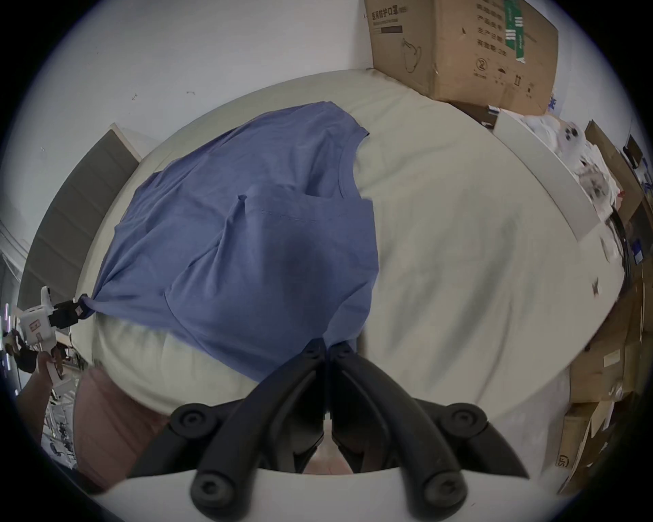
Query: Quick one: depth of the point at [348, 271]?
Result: 16.5 cm
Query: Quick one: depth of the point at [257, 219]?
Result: 19.2 cm
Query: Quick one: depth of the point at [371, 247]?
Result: 17.2 cm
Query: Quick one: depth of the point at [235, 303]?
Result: 16.8 cm
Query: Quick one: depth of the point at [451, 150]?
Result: 21.8 cm
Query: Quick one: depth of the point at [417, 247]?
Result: 16.2 cm
